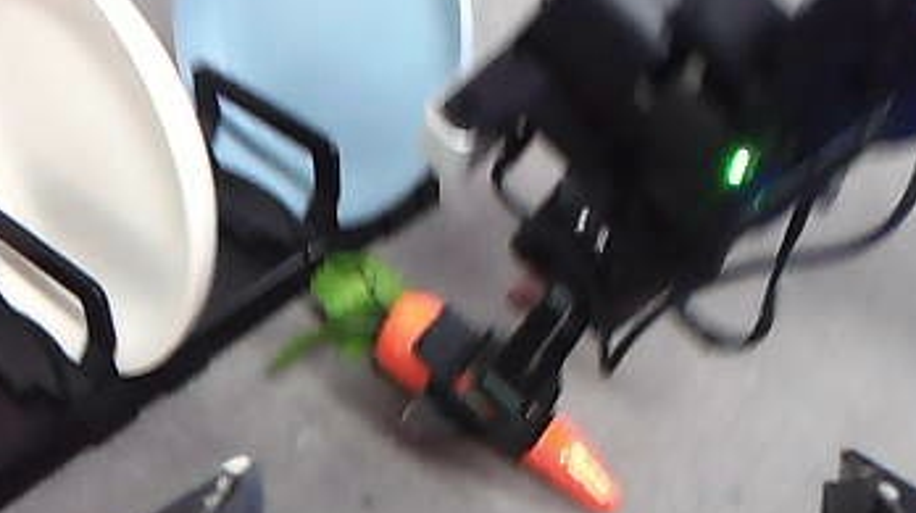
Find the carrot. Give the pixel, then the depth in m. (569,469), 0.541 metres
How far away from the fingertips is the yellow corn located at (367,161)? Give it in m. no yellow corn visible
